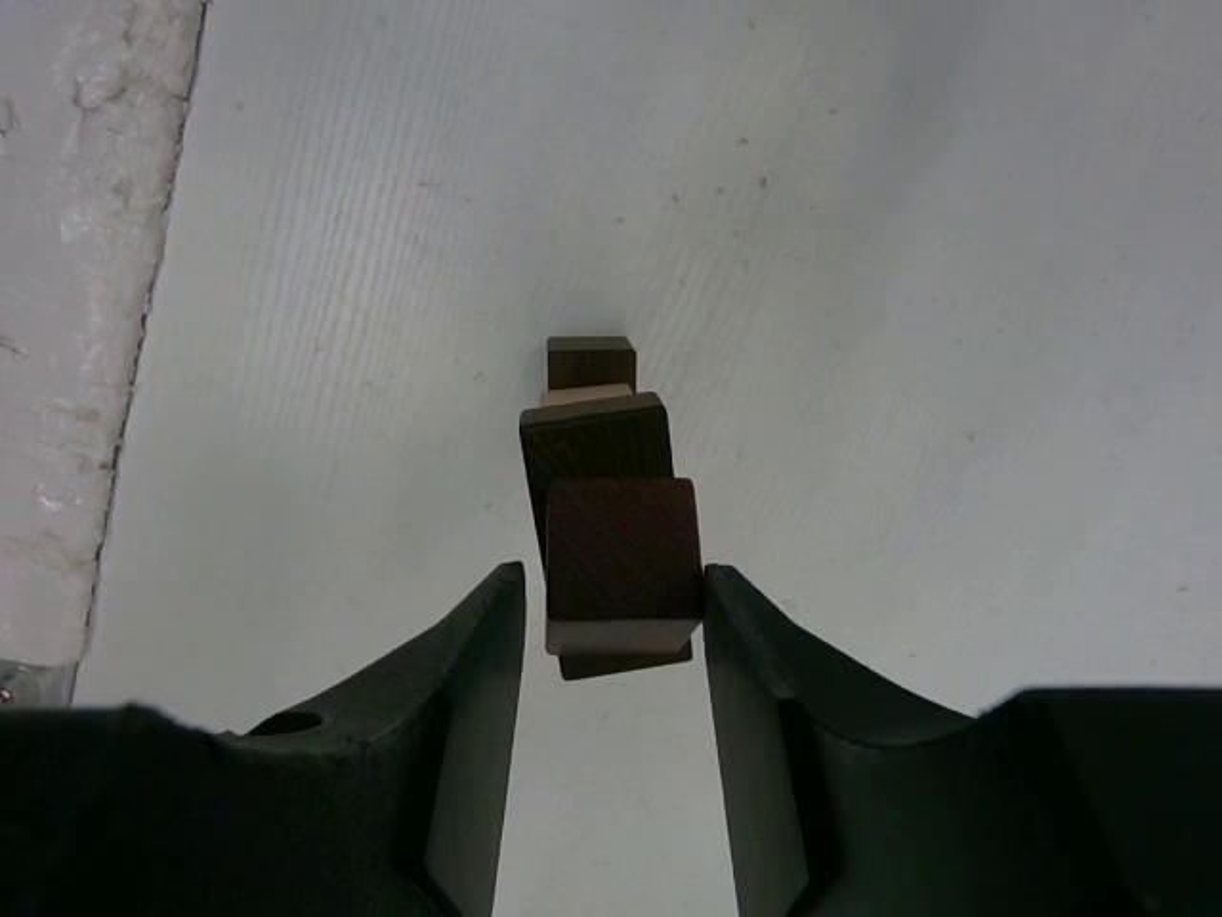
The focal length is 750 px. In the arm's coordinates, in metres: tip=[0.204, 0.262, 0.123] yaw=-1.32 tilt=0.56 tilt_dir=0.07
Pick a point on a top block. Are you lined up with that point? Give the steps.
Top block: at (621, 549)
Going straight down, the gripper lands at: (619, 561)
Error right in the image ≈ -0.001 m
Error up in the image ≈ 0.005 m
Image right, in the arm's axes = (cos(yaw), sin(yaw)) = (cos(-1.32), sin(-1.32)) = (0.248, -0.969)
Image up, in the arm's axes = (-sin(yaw), cos(yaw)) = (0.969, 0.248)
Move = error right · image right + error up · image up = -0.001 · (0.248, -0.969) + 0.005 · (0.969, 0.248) = (0.005, 0.002) m
Goal = tip + move = (0.204, 0.262) + (0.005, 0.002) = (0.209, 0.264) m
Length of the move = √(0.005² + 0.002²) = 0.005 m
Lined up (within 0.02 m)? 0.005 < 0.02, so yes
